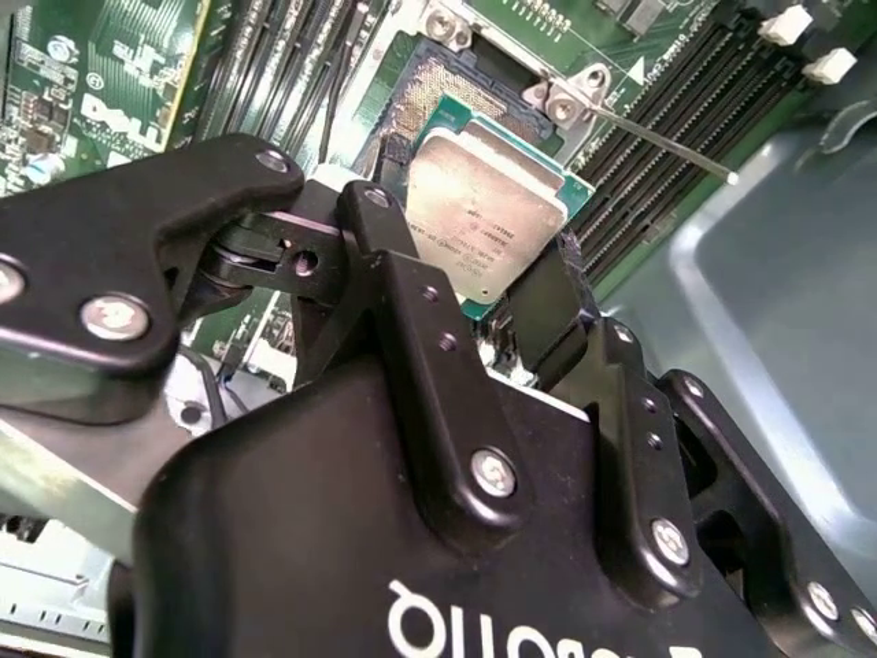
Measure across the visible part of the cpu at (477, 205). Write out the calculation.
True size: about 4.4 cm
Edges: (412, 159), (540, 250)
Size in pixels = sqrt((540 - 412)^2 + (250 - 159)^2) = 157 px
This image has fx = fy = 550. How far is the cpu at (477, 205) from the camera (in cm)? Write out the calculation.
Distance from the camera = focal length * true size / size in pixels = 550 * 4.4 / 157 = 15.4 cm
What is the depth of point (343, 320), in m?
0.10
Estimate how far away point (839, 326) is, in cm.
14.0
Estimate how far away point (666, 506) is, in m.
0.08
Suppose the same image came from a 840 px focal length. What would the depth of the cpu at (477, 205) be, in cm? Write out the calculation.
Distance from the camera = focal length * true size / size in pixels = 840 * 4.4 / 157 = 23.5 cm
